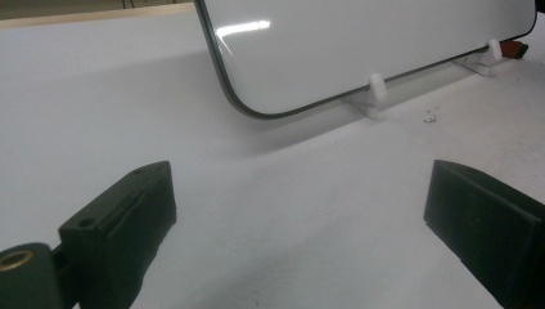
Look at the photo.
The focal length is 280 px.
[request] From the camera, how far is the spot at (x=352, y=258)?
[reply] Looks like 15.6 centimetres.
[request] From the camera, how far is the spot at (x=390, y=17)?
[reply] Looks like 22.8 centimetres.
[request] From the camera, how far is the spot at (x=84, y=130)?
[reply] Looks like 20.6 centimetres.
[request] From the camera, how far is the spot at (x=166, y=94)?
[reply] Looks like 24.1 centimetres.
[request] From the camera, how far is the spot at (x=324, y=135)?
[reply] Looks like 22.1 centimetres.
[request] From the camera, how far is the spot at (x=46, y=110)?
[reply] Looks like 21.8 centimetres.
